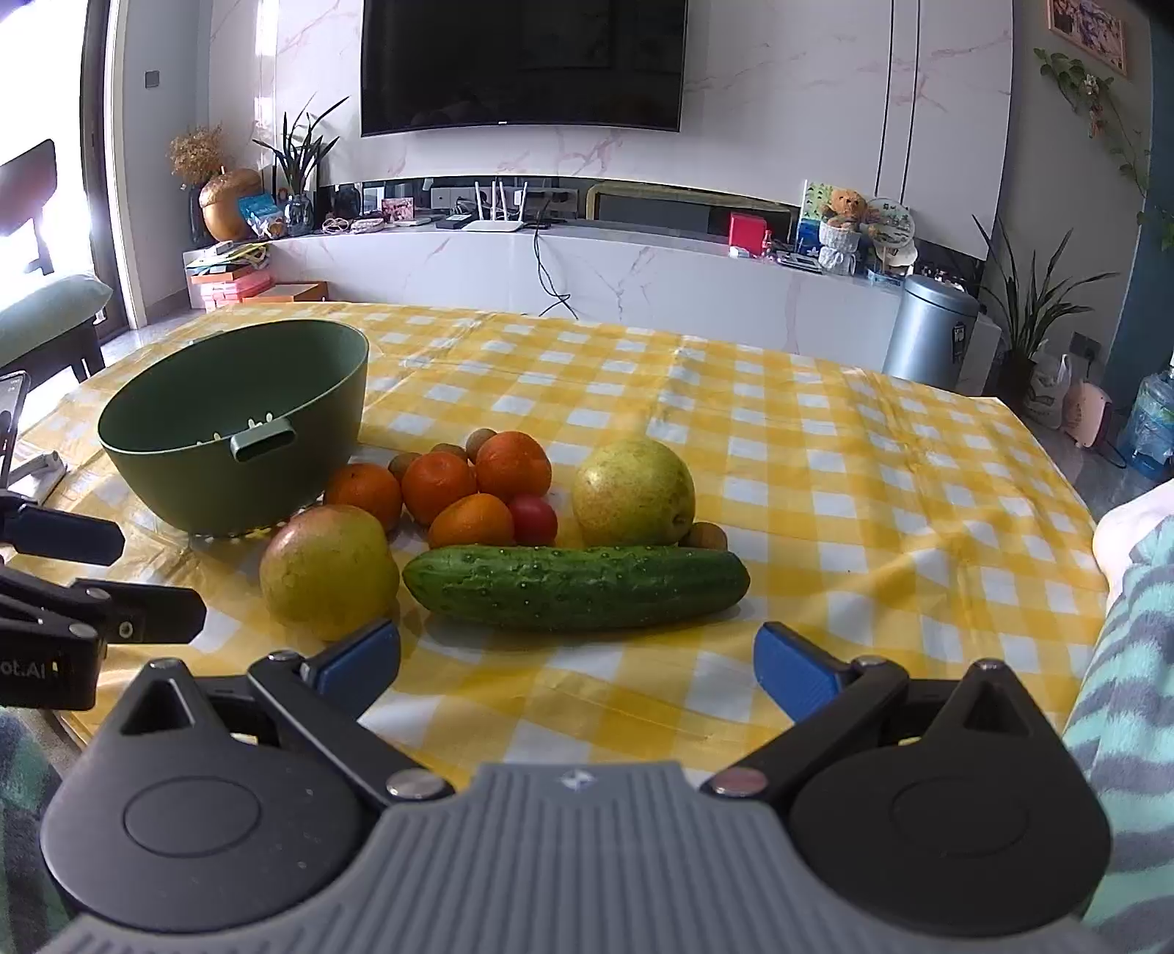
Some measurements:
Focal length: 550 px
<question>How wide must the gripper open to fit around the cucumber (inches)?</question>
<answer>It's about 1.4in across.</answer>
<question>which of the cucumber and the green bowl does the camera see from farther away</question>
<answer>The green bowl sits farther back.</answer>
